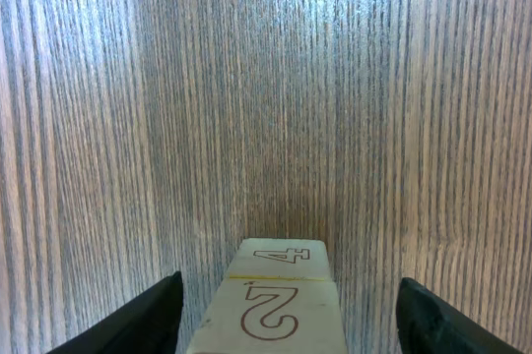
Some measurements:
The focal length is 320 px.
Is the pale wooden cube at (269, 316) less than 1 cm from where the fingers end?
Nope.
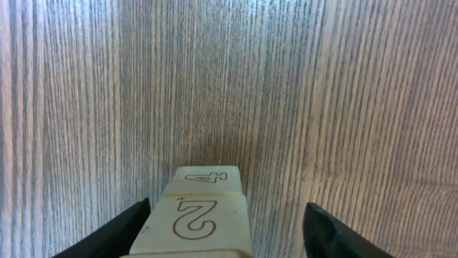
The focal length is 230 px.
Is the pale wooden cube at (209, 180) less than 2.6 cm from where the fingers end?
Yep.
